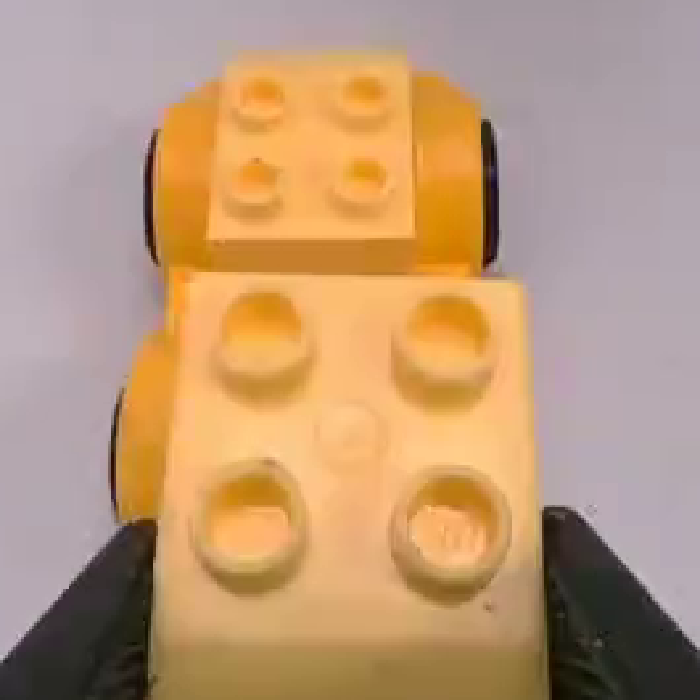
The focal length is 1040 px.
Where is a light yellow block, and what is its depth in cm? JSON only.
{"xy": [350, 603], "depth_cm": 8.2}
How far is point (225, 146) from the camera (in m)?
0.167
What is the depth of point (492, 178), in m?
0.180
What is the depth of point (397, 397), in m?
0.091
